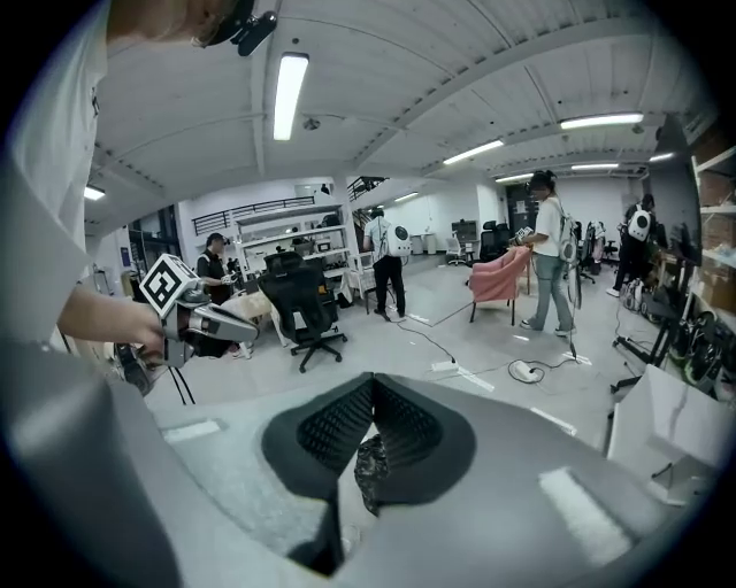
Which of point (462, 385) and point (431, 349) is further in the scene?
point (431, 349)

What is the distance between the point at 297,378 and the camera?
151.3 centimetres

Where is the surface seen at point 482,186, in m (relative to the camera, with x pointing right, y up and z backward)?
(3.299, 3.082, -4.241)

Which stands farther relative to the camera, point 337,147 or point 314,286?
point 337,147

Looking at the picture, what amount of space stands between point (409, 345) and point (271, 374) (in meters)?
1.51

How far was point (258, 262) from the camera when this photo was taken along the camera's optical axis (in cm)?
262.1

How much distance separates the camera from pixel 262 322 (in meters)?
3.06

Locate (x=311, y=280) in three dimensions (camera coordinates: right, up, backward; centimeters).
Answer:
(-48.9, 7.2, -135.9)

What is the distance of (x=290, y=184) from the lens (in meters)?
6.95

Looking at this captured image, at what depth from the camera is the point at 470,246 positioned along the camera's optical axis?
472.9cm

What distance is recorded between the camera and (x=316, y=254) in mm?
2872

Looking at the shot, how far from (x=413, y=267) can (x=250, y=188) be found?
25.195 ft

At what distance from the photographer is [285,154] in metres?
2.46

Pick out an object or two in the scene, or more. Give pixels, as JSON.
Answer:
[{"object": "bag", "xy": [369, 469]}]

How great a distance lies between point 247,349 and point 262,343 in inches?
10.10

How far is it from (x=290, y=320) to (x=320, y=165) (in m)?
3.28

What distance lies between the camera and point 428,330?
1996mm

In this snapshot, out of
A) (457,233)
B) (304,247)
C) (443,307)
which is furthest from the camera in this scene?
(457,233)
